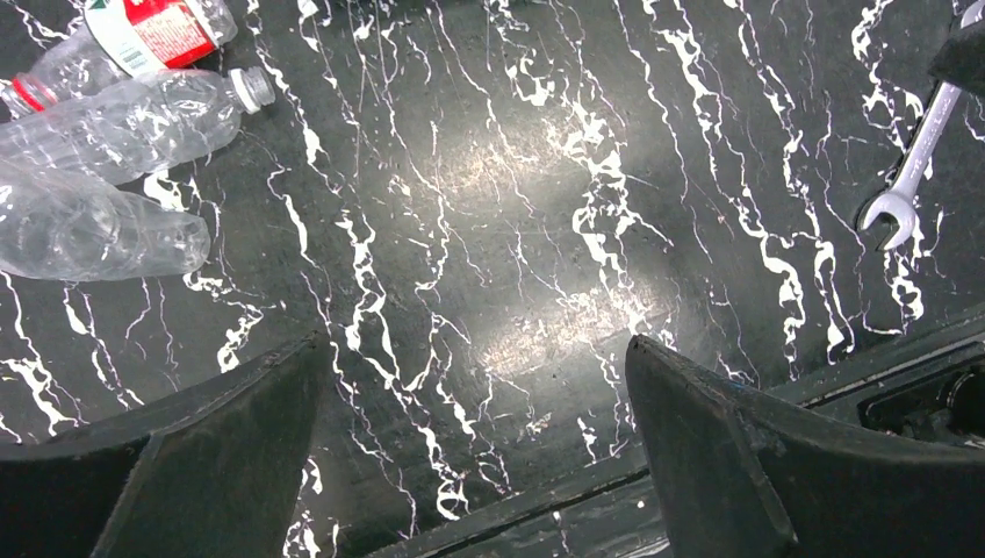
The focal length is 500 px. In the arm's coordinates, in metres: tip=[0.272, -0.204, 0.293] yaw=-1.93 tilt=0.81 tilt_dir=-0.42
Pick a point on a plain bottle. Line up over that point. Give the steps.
Plain bottle: at (117, 134)
Spot straight below the gripper: (457, 283)
Gap right in the image ≈ -0.237 m
Gap up in the image ≈ 0.108 m
Image right, in the arm's axes = (cos(yaw), sin(yaw)) = (cos(-1.93), sin(-1.93)) = (-0.352, -0.936)
Image up, in the arm's axes = (-sin(yaw), cos(yaw)) = (0.936, -0.352)
Move = gap right × image right + gap up × image up = -0.237 × (-0.352, -0.936) + 0.108 × (0.936, -0.352) = (0.185, 0.184) m
Goal = tip + move = (0.272, -0.204) + (0.185, 0.184) = (0.457, -0.020) m
Distance to move = √(0.185² + 0.184²) = 0.261 m
Lined up already (within 0.02 m)? 0.261 ≥ 0.02, so no
